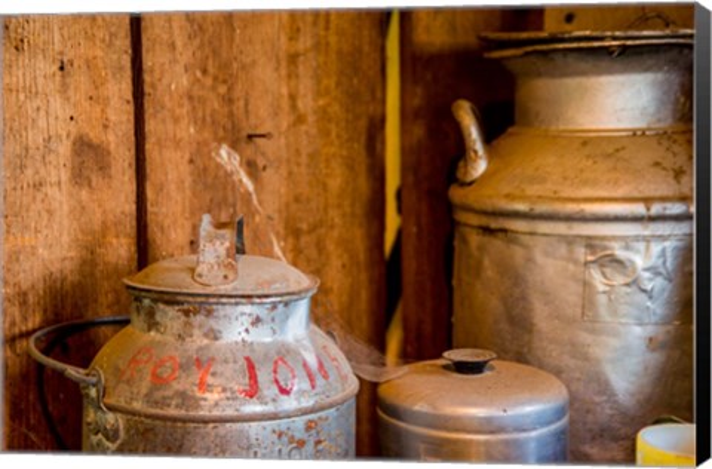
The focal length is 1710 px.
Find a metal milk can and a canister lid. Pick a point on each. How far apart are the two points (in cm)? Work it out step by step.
Metal milk can: pixel (586, 229), depth ≈ 174.3 cm
Canister lid: pixel (582, 40), depth ≈ 176.2 cm
Offset in the image plane ≈ 19.4 cm
Depth offset = 176.2 - 174.3 = 1.9 cm
Straight-line distance = sqrt(offset in the image plane^2 + depth offset^2) = sqrt(19.4^2 + 1.9^2) = 19.5 cm
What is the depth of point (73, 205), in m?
1.628
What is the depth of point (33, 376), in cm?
161.7
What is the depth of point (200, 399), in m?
1.455
